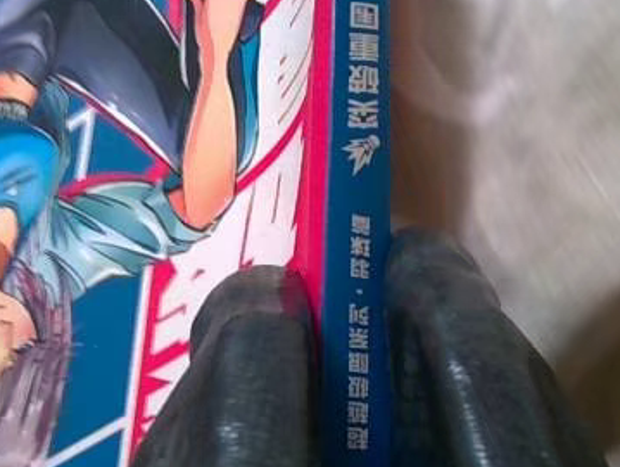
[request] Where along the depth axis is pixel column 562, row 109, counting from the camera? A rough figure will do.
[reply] 101 mm.
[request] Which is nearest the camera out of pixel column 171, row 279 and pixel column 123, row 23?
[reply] Pixel column 171, row 279.
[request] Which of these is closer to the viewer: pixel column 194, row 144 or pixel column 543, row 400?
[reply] Pixel column 543, row 400.
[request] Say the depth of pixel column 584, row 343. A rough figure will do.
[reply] 92 mm.
